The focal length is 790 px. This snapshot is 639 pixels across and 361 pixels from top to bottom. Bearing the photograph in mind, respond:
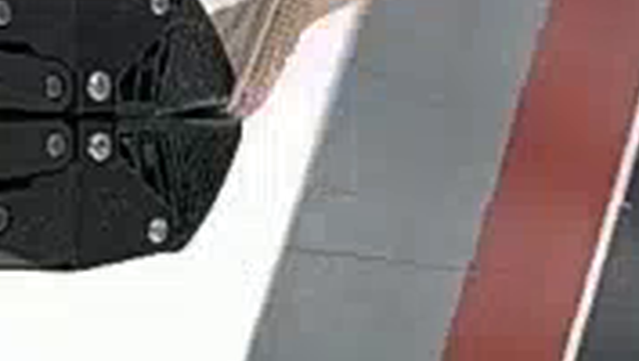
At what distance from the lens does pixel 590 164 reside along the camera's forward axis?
266.9 centimetres

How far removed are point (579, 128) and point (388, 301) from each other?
3.201ft

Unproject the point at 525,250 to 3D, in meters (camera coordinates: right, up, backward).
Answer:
(0.666, -0.232, -2.495)

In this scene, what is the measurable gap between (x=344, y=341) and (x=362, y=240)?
25.4 cm

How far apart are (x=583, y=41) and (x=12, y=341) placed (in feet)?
7.41

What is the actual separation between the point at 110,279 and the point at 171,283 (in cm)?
4.3

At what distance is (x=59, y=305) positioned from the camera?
50.2 centimetres

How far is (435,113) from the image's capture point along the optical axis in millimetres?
1991

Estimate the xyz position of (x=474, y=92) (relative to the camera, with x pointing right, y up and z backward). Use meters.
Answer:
(0.420, 0.238, -2.084)

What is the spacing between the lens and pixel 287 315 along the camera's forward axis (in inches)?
71.29

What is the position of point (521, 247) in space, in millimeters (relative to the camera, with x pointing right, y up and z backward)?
(650, -218, -2478)

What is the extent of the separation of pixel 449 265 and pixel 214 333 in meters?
1.69

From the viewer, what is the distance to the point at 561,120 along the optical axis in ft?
8.06

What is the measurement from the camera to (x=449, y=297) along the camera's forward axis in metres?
2.25

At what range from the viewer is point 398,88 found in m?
1.87

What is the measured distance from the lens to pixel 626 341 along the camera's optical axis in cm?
332.2

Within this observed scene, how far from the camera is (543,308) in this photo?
8.785ft

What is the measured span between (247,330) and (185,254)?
89 millimetres
